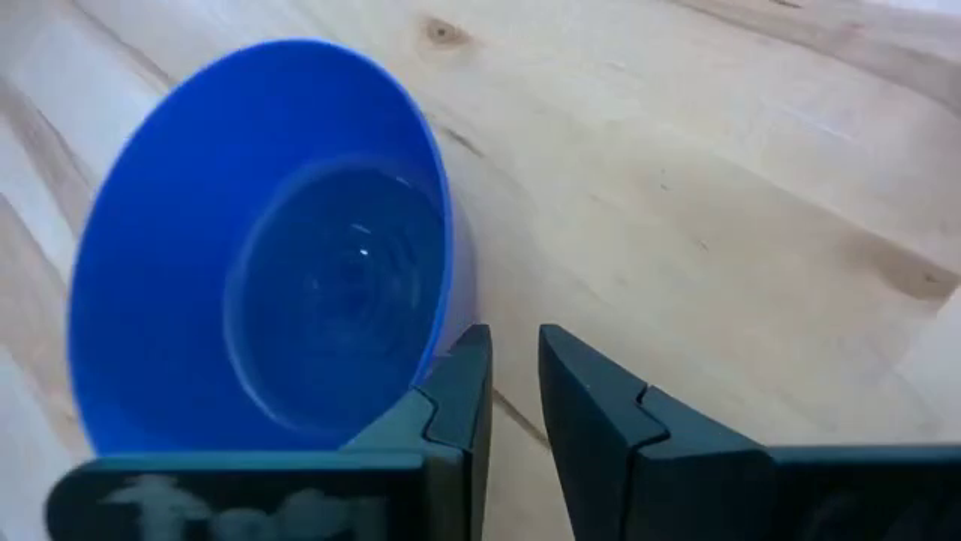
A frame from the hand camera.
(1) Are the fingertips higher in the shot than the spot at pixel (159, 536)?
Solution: Yes.
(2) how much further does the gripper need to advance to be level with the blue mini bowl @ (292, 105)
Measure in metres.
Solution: Around 0.058 m.
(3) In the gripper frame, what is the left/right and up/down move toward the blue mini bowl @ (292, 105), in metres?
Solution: Left 0.067 m; up 0.050 m.
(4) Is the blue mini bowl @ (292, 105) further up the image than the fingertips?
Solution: Yes.
